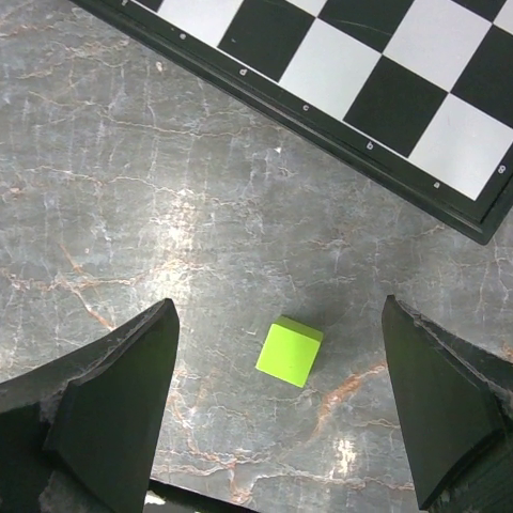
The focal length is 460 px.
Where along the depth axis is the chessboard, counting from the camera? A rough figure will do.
210 millimetres
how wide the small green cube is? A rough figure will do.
25 millimetres
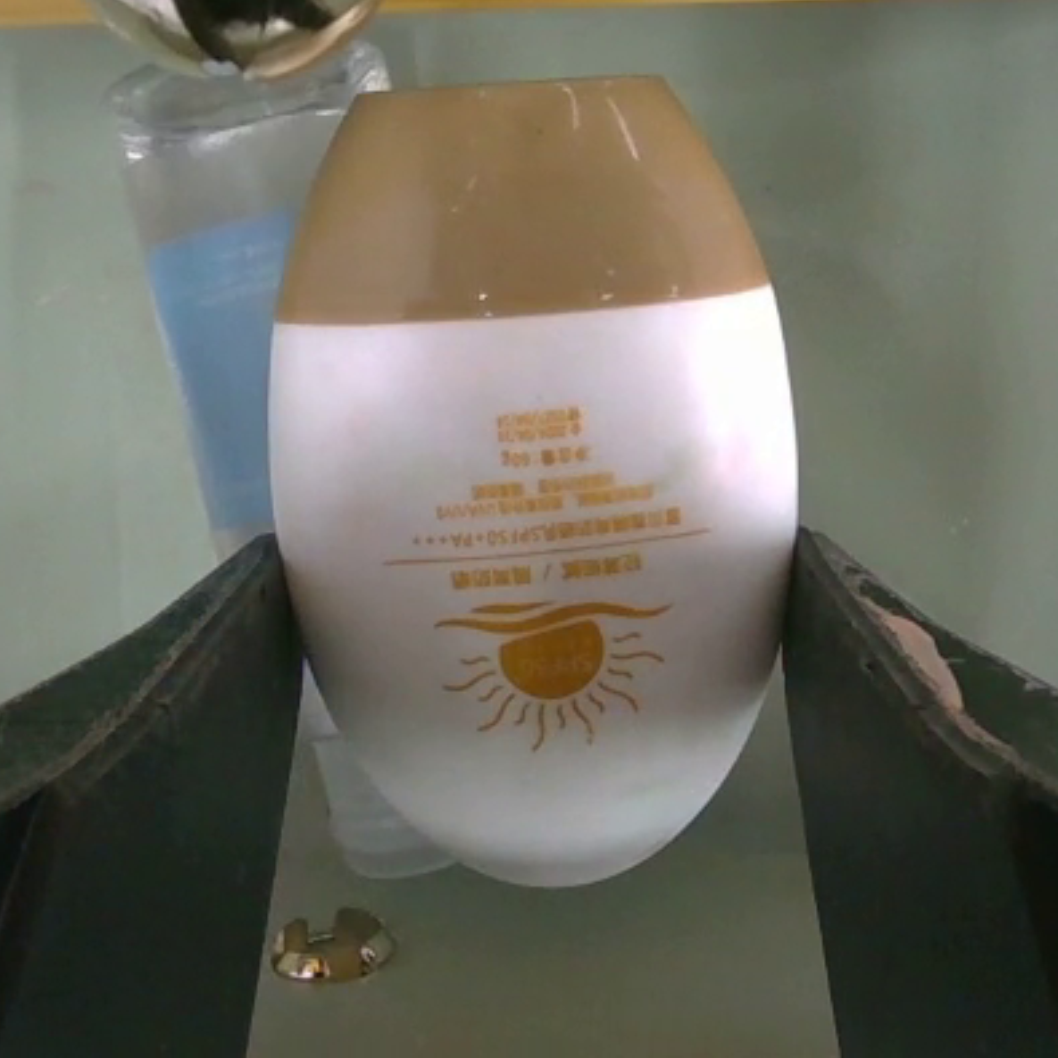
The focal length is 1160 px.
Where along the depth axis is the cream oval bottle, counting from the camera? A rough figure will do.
113 millimetres
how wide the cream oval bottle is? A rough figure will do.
55 millimetres
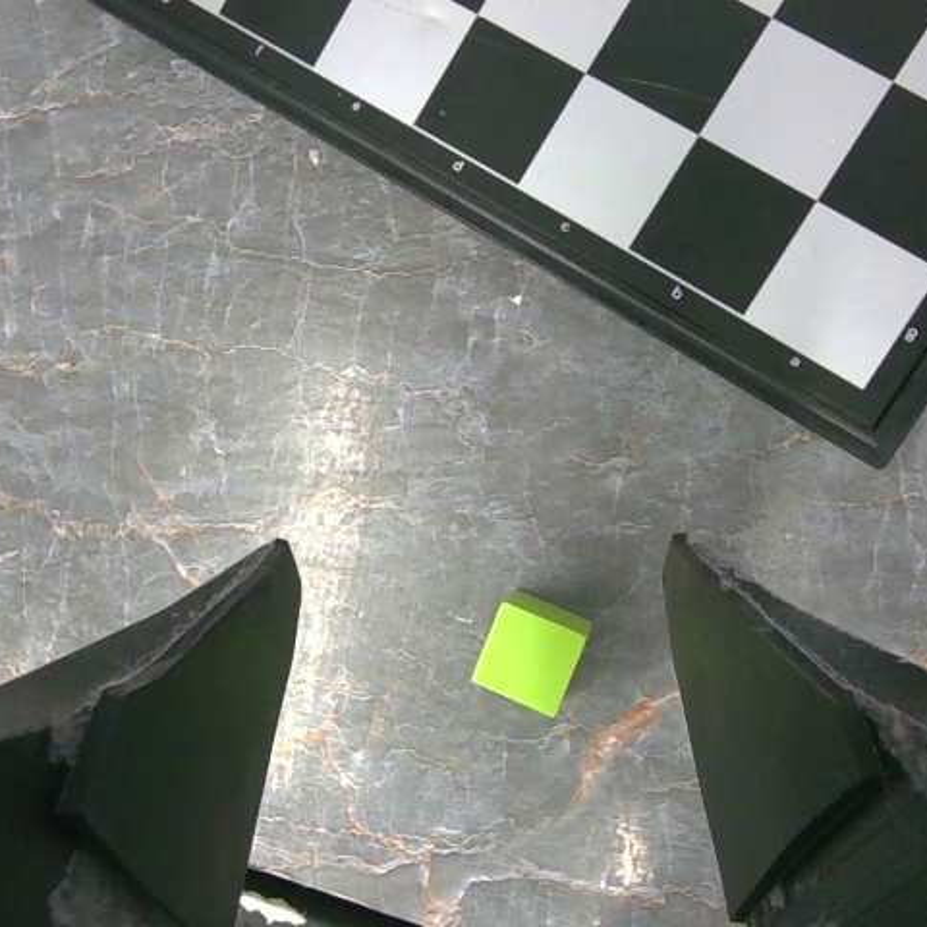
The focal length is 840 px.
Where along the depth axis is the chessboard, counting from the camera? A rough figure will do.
218 millimetres
